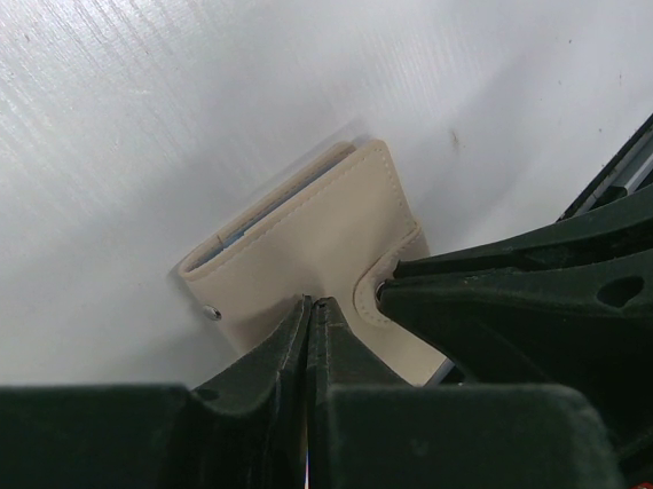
**What's the depth of the spot at pixel (371, 1) in this frame in mm? Answer in a sentence.**
From where the picture was taken, the spot at pixel (371, 1) is about 154 mm away.

**Give the depth of the spot at pixel (99, 131) relative to the camera. (in mm) Answer in a sentence.**
The scene depth at the spot at pixel (99, 131) is 117 mm.

**Who is nearer to the camera, the spot at pixel (355, 65) or the spot at pixel (63, 251)? Answer in a sentence.**
Weighing the spot at pixel (355, 65) against the spot at pixel (63, 251) for camera distance, the nearer is the spot at pixel (63, 251).

**Give me the range from the camera to the spot at pixel (122, 105). (in mm) Answer in a sentence.**
The spot at pixel (122, 105) is at a depth of 119 mm.

**What is the depth value of the spot at pixel (219, 324) in mm? Answer in a sentence.**
From where the picture was taken, the spot at pixel (219, 324) is about 137 mm away.

**Distance of the spot at pixel (67, 302) from camera < 49 mm?**
No

